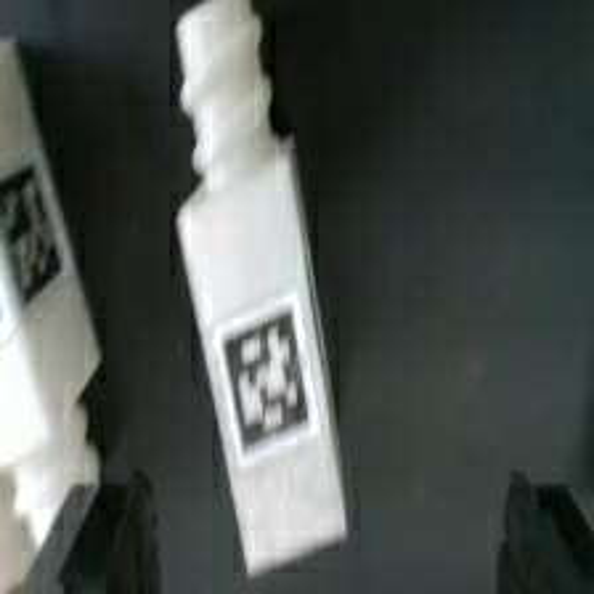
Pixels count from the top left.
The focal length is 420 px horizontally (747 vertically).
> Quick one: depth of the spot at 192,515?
156 mm from the camera.
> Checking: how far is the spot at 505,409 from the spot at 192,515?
That's roughly 115 mm.
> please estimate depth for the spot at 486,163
133 mm, roughly.
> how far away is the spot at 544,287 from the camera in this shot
I'd estimate 140 mm.
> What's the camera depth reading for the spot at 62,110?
132 mm, roughly.
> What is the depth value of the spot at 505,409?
Its depth is about 148 mm.
